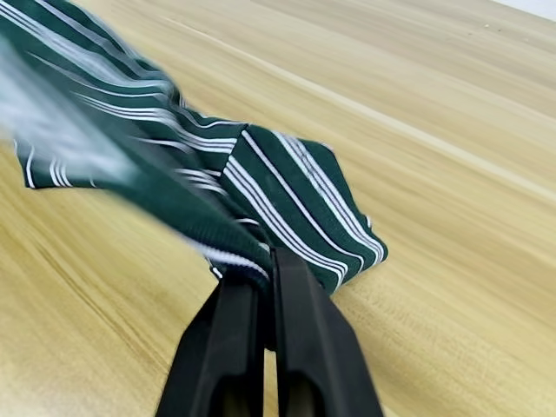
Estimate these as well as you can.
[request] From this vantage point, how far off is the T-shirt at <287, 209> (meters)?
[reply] 0.139 m
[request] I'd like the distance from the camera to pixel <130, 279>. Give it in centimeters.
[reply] 16.2 cm
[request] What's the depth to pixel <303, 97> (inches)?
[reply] 10.6 in
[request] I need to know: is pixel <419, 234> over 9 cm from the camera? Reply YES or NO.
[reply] YES
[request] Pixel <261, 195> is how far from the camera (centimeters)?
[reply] 13.8 cm
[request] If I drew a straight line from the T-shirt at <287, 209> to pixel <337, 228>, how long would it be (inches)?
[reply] 1.2 in
